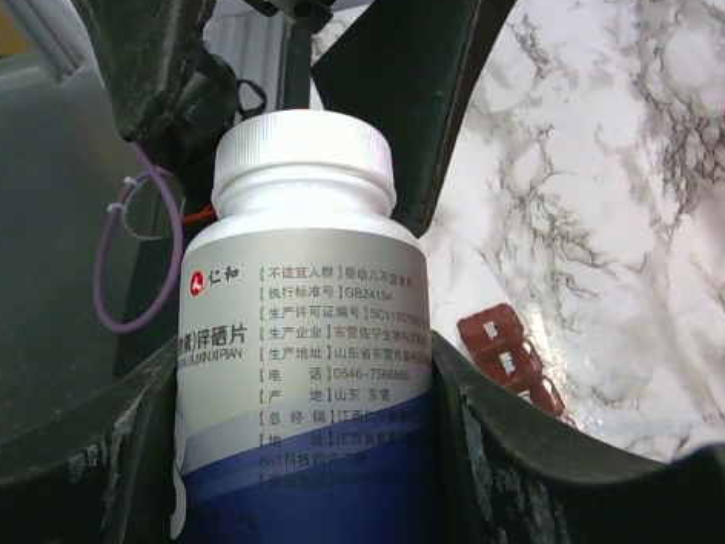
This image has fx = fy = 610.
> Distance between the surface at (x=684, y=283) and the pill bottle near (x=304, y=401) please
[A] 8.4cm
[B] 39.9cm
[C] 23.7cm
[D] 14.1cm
B
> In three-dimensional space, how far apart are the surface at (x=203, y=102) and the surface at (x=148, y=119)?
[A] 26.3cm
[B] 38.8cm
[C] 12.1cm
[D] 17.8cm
B
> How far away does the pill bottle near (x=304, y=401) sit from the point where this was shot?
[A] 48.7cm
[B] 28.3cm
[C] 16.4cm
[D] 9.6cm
D
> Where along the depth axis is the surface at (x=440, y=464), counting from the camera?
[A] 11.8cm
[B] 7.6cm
A
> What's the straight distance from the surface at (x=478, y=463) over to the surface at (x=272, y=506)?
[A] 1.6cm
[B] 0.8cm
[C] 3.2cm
C
